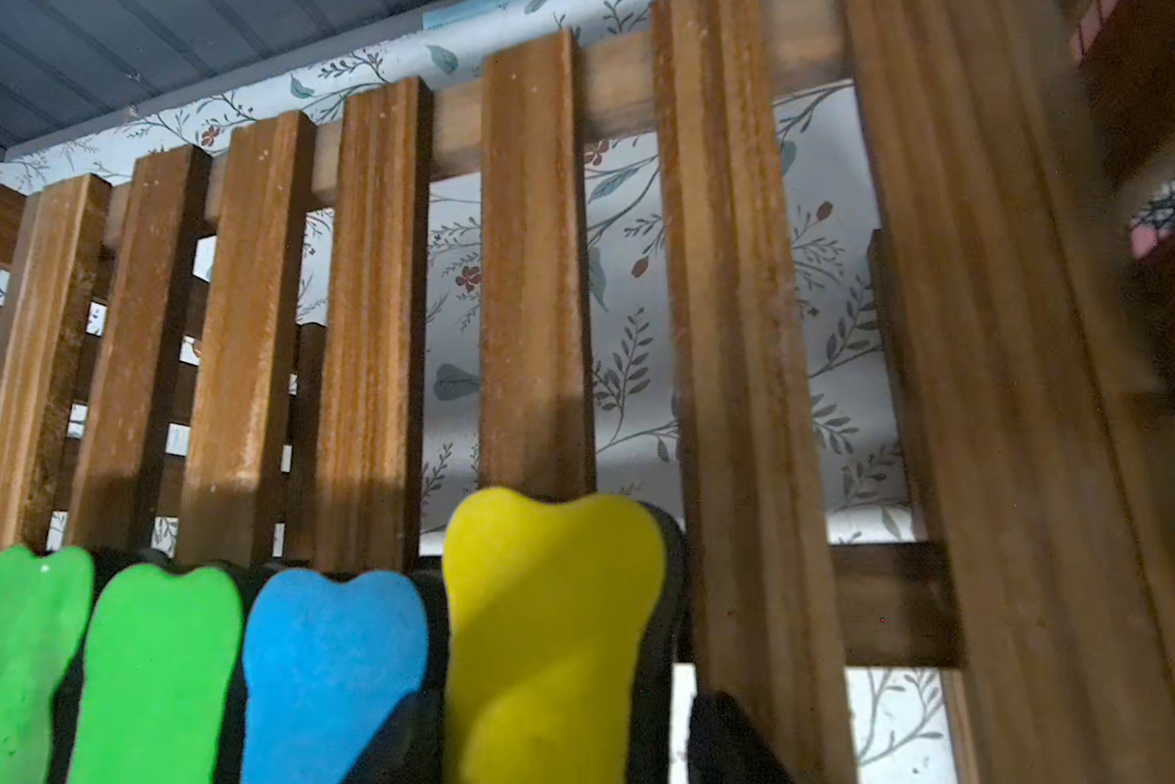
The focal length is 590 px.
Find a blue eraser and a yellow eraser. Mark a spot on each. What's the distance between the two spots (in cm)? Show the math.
Blue eraser: pixel (322, 690), depth: about 10.2 cm
Yellow eraser: pixel (541, 690), depth: about 8.6 cm
Difference across the image: about 3.9 cm
Depth difference = 10.2 - 8.6 = 1.6 cm
Distance = sqrt(difference across the image^2 + depth difference^2) = sqrt(3.9^2 + 1.6^2) = 4.2 cm
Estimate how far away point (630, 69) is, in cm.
13.8
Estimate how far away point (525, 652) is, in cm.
8.9
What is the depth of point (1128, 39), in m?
0.094
